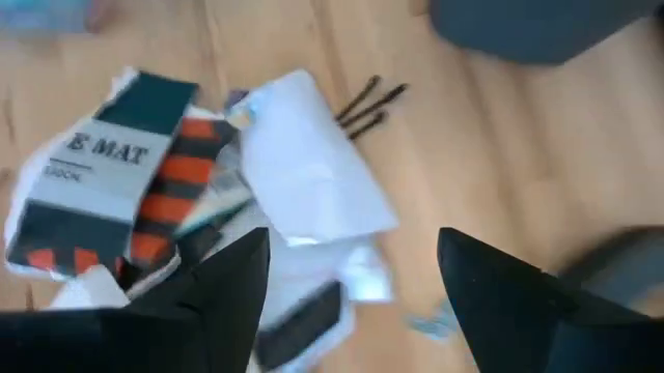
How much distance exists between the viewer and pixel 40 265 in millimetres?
234

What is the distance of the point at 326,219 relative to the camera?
0.270 metres

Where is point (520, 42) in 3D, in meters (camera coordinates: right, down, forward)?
(0.158, -0.119, 0.278)

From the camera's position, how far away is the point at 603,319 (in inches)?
2.14

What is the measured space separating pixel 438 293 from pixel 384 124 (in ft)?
0.477

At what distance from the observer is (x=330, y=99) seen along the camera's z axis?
28.9 cm

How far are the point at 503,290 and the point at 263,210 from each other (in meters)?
0.216

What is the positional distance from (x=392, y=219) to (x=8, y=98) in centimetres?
32.9

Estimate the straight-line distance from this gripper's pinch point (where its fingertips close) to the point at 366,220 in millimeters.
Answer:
164

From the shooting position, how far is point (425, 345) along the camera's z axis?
0.257 metres

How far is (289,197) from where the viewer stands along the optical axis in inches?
10.70

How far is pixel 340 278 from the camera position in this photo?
263 millimetres

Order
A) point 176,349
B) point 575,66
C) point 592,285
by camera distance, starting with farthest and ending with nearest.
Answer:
point 575,66 > point 592,285 > point 176,349

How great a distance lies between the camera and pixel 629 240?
266 millimetres

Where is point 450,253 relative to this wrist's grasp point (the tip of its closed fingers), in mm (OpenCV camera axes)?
(24, 2, -11)

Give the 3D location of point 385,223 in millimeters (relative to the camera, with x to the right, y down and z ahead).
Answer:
(44, 31, 272)

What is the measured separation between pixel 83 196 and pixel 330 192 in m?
0.184

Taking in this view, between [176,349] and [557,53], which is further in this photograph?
[557,53]

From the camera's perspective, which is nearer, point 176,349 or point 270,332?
point 176,349

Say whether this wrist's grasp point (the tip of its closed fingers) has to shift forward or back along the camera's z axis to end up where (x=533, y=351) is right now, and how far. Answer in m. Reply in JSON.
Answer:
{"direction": "back", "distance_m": 0.043}

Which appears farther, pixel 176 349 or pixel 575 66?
pixel 575 66

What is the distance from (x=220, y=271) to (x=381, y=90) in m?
0.254

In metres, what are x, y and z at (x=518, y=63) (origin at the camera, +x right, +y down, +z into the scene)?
(0.172, -0.111, 0.305)

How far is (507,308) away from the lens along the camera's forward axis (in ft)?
0.240

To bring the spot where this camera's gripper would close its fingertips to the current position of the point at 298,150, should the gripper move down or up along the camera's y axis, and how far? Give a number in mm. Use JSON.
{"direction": "up", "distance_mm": 47}

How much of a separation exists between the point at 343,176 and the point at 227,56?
147 millimetres

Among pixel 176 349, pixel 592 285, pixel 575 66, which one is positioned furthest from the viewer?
pixel 575 66
